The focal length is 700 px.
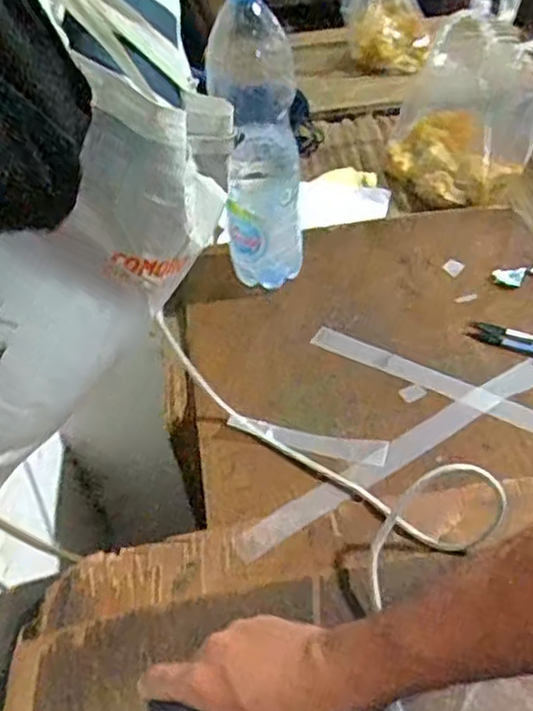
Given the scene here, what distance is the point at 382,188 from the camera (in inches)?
40.19

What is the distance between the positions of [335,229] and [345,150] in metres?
0.229

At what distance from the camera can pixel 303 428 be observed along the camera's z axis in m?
0.722

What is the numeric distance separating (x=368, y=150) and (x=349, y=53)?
285 mm

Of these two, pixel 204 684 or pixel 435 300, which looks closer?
pixel 204 684

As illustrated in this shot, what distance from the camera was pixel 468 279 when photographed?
0.852 metres

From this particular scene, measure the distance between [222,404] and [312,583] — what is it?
8.51 inches

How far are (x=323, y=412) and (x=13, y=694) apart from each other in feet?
1.262

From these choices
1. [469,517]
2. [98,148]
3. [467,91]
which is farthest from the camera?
[467,91]

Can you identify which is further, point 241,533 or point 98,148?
point 241,533

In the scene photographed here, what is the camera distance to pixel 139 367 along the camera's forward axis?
34.01 inches

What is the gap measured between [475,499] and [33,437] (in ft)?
1.305

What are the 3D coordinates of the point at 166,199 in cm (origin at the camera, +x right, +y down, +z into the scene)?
(-4.9, -7.6, 35.4)

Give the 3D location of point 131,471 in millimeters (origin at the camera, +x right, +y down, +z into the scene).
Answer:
(-193, 166, 1002)

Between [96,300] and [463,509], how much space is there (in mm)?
402

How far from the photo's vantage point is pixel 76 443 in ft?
3.177

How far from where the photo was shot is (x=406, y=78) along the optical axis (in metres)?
1.252

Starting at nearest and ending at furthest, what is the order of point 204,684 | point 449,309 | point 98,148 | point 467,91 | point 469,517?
point 98,148
point 204,684
point 469,517
point 449,309
point 467,91

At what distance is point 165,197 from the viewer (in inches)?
13.92

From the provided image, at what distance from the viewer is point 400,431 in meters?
0.712

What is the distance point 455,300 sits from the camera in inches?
32.87

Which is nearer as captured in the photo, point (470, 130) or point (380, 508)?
point (380, 508)

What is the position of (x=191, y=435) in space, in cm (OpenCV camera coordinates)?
(-8.0, 8.6, 75.1)
